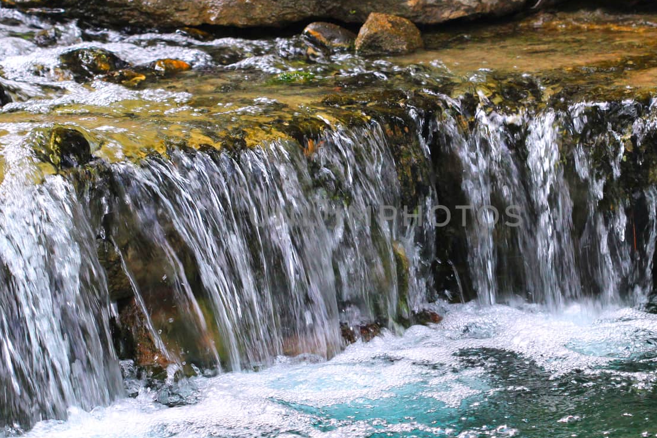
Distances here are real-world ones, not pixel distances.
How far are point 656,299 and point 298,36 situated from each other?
11.4 feet

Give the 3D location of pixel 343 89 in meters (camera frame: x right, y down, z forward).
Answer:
(0.10, -0.87, 5.68)

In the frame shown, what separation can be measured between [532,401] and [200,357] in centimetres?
168

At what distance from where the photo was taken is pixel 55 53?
620 centimetres

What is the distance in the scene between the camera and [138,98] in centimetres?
551

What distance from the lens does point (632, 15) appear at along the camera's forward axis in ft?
22.8

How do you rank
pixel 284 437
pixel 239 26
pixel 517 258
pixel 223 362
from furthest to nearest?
1. pixel 239 26
2. pixel 517 258
3. pixel 223 362
4. pixel 284 437

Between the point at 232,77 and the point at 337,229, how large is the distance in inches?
68.8

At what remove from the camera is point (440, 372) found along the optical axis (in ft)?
14.2

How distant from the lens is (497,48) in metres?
6.54

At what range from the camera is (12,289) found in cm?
391

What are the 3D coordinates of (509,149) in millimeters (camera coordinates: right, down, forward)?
(1145, -442, 5289)

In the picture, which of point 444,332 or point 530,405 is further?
point 444,332

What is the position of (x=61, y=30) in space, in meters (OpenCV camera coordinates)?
(-2.09, -1.48, 6.76)

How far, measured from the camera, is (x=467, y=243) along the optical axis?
5349 millimetres

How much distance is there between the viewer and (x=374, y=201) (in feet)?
16.6

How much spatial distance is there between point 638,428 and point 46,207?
113 inches

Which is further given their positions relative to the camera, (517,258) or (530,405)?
(517,258)

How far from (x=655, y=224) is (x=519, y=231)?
855 mm

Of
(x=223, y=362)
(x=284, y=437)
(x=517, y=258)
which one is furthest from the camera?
(x=517, y=258)

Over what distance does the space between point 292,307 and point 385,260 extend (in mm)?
682

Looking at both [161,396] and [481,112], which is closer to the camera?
[161,396]

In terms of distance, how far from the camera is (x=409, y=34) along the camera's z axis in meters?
6.70
